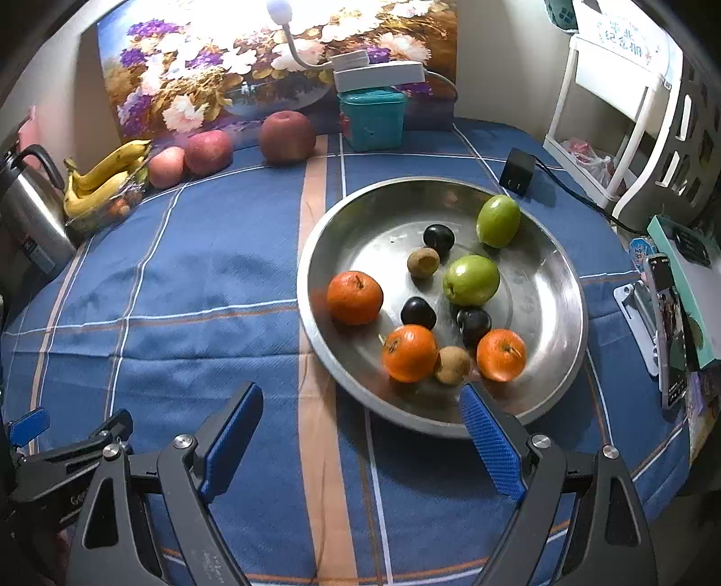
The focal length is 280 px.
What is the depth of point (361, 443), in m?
0.164
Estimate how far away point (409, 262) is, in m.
0.217
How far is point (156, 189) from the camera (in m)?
0.335
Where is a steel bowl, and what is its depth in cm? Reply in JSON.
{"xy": [371, 231], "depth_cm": 25.0}
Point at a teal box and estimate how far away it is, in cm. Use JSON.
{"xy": [371, 115], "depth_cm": 28.9}
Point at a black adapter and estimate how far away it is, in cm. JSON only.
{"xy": [517, 176], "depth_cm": 27.2}
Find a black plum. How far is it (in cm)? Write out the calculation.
Location: (417, 312)
Edges: (402, 308), (436, 315)
Size in pixels = √((436 − 402)² + (315 − 308)²) = 35 px
Physical size ≈ 2.5 cm
Depth = focal length × physical size / size in pixels = 280 × 2.5 / 35 = 20.0 cm
